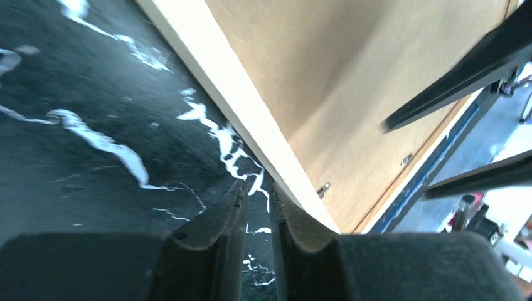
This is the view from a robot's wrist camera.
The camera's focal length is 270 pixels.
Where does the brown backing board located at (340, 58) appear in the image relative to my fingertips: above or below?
above
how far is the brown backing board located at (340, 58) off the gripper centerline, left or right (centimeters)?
right 5.1
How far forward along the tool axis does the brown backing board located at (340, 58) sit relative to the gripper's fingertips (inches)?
2.6
